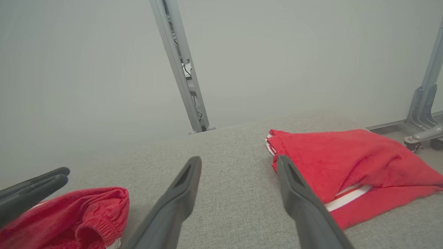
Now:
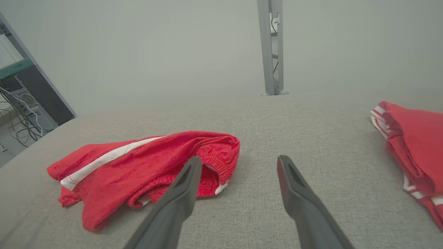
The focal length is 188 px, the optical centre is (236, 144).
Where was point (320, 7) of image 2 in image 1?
[224, 53]
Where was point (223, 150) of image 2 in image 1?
[110, 205]
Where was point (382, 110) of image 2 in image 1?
[272, 137]
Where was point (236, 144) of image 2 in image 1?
[124, 197]
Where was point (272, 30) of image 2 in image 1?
[186, 75]
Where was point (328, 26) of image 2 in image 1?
[234, 68]
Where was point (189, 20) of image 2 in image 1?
[99, 71]
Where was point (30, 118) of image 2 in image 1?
out of view
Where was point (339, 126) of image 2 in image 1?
[240, 156]
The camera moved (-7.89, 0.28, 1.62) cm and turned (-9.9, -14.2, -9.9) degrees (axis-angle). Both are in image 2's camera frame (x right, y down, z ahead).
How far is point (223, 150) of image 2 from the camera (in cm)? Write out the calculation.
Match in image 1: (110, 205)
Lens distortion: small
Corrected for the turn = (110, 205) rotated by (9.9, 14.2, 9.9) degrees = (167, 150)
Shift in x = 167 - 223 = -56 px
Pixels from centre = 167 - 236 = -69 px
Depth = (focal length * move right - pixels from centre * move ahead) / shift = (188 * (-7.89) - (-69) * 1.62) / (-56) = (-1483.32 - (-111.78)) / (-56) = -1371.54 / (-56) = 24.5 cm
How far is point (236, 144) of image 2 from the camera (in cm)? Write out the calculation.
Match in image 1: (124, 197)
Lens distortion: small
Corrected for the turn = (124, 197) rotated by (9.9, 14.2, 9.9) degrees = (178, 146)
Shift in x = 178 - 236 = -58 px
Pixels from centre = 178 - 236 = -58 px
Depth = (focal length * move right - pixels from centre * move ahead) / shift = (188 * (-7.89) - (-58) * 1.62) / (-58) = (-1483.32 - (-93.96)) / (-58) = -1389.36 / (-58) = 24.0 cm
